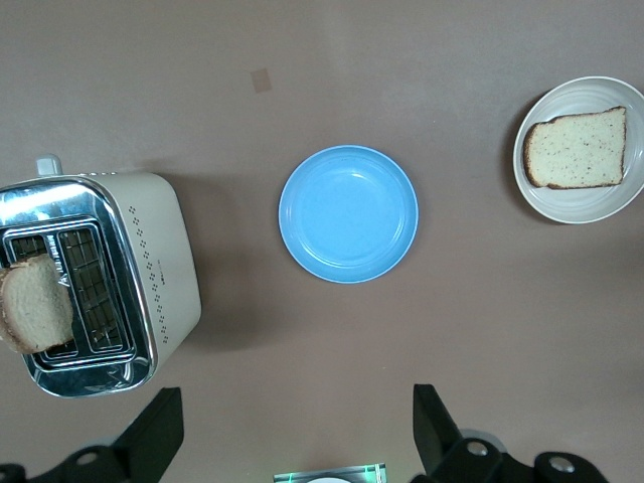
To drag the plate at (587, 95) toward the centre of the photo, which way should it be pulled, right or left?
Left
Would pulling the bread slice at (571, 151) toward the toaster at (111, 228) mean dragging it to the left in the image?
Yes
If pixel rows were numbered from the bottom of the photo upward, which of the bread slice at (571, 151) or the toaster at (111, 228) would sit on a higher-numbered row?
The bread slice
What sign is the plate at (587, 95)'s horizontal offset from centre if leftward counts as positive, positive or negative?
Negative
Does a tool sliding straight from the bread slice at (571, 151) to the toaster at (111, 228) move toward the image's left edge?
Yes
